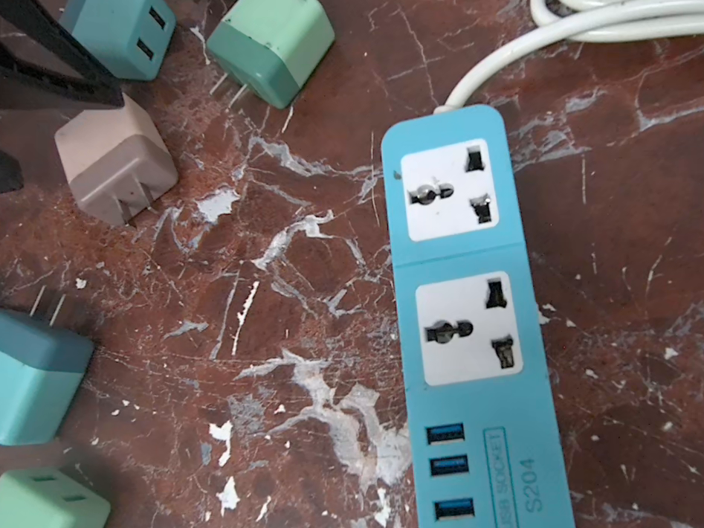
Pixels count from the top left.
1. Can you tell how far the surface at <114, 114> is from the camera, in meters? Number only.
0.258
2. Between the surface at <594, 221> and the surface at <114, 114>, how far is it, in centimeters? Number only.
22.4
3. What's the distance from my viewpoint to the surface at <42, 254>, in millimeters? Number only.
286
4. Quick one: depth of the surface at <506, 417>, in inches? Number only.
6.3
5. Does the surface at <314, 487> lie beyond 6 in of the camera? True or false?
True.
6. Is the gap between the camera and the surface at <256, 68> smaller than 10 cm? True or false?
False.
